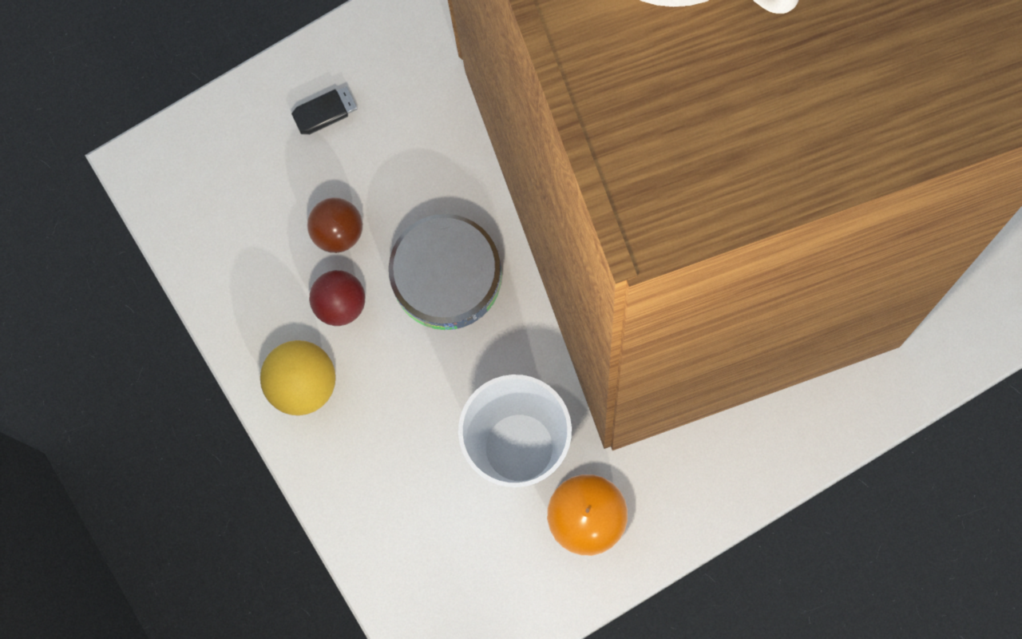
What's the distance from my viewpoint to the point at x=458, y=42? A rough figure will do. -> 5 feet.
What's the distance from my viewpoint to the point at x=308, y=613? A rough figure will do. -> 8 feet.
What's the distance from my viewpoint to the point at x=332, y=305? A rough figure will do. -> 5 feet.
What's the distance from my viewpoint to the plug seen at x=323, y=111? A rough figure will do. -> 5 feet.
